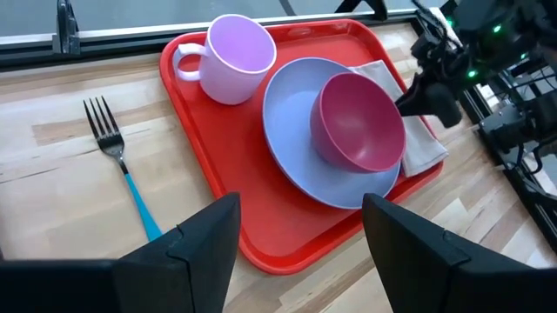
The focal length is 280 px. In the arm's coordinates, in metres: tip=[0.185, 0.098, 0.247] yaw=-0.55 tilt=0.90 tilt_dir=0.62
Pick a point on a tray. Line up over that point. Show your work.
Tray: pixel (294, 229)
Going straight down, the gripper lands at: (190, 267)
Error right in the picture ≈ 0.130 m
Error up in the picture ≈ 0.054 m
Picture right, in the arm's axes = (cos(yaw), sin(yaw)) = (cos(-0.55), sin(-0.55)) = (0.853, -0.523)
Picture up, in the arm's axes = (-sin(yaw), cos(yaw)) = (0.523, 0.853)
Move = error right × picture right + error up × picture up = 0.130 × (0.853, -0.523) + 0.054 × (0.523, 0.853) = (0.139, -0.022) m
New position = tip + move = (0.185, 0.098) + (0.139, -0.022) = (0.324, 0.076) m
Distance to move = √(0.139² + (-0.022)²) = 0.141 m
Lined up before the move (within 0.02 m)? 0.141 ≥ 0.02, so no
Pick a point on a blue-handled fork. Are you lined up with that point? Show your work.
Blue-handled fork: pixel (107, 135)
Going straight down, the gripper lands at: (190, 267)
Error right in the picture ≈ -0.116 m
Error up in the picture ≈ 0.137 m
Picture right, in the arm's axes = (cos(yaw), sin(yaw)) = (cos(-0.55), sin(-0.55)) = (0.853, -0.523)
Picture up, in the arm's axes = (-sin(yaw), cos(yaw)) = (0.523, 0.853)
Move = error right × picture right + error up × picture up = -0.116 × (0.853, -0.523) + 0.137 × (0.523, 0.853) = (-0.027, 0.178) m
New position = tip + move = (0.185, 0.098) + (-0.027, 0.178) = (0.158, 0.276) m
Distance to move = √((-0.027)² + 0.178²) = 0.180 m
Lined up (within 0.02 m)? 0.180 ≥ 0.02, so no
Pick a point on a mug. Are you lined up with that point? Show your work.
Mug: pixel (237, 52)
Going straight down, the gripper lands at: (190, 267)
Error right in the picture ≈ 0.014 m
Error up in the picture ≈ 0.272 m
Picture right, in the arm's axes = (cos(yaw), sin(yaw)) = (cos(-0.55), sin(-0.55)) = (0.853, -0.523)
Picture up, in the arm's axes = (-sin(yaw), cos(yaw)) = (0.523, 0.853)
Move = error right × picture right + error up × picture up = 0.014 × (0.853, -0.523) + 0.272 × (0.523, 0.853) = (0.154, 0.225) m
New position = tip + move = (0.185, 0.098) + (0.154, 0.225) = (0.339, 0.323) m
Distance to move = √(0.154² + 0.225²) = 0.273 m
Lined up (within 0.02 m)? 0.273 ≥ 0.02, so no
